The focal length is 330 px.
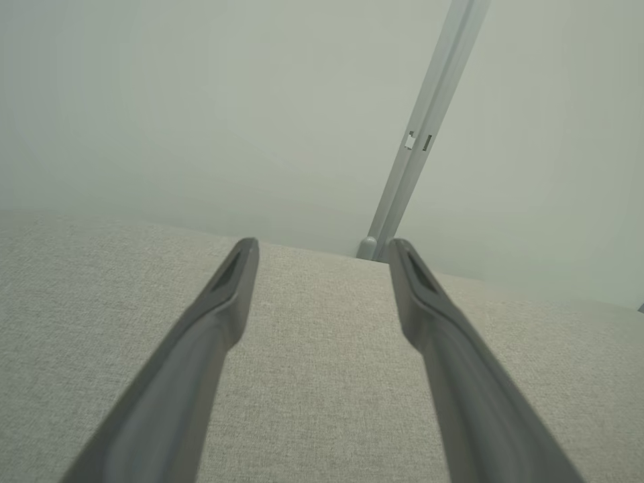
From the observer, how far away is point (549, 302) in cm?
46.5

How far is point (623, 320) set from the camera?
1.608 ft

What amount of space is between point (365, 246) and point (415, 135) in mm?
256

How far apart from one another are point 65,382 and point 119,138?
0.502 metres

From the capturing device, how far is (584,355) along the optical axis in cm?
37.4

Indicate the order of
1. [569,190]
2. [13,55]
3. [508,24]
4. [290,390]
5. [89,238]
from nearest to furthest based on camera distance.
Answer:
[290,390], [89,238], [13,55], [508,24], [569,190]

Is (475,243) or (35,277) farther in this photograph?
(475,243)

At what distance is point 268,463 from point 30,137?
2.205 ft

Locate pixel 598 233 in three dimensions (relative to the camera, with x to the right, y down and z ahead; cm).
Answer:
(71.7, -2.2, 84.3)

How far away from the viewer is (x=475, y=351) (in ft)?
0.236

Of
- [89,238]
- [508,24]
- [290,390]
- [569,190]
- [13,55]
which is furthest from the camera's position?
[569,190]

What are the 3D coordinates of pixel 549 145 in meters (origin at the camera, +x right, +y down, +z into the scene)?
(0.496, -0.208, 0.707)

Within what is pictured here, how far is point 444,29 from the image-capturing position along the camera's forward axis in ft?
1.856

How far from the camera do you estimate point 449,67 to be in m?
0.604

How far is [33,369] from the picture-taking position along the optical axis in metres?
0.201

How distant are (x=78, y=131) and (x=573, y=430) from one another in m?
0.781

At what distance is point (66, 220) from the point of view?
1.120 ft

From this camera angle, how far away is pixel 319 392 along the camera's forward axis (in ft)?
0.793

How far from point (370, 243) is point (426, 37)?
0.410m

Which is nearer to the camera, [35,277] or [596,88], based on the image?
[35,277]

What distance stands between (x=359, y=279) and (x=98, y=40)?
1.795 feet

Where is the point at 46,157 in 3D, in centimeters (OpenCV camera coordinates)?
(-50.0, -15.3, 56.3)

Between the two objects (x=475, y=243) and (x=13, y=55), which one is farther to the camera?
(x=475, y=243)
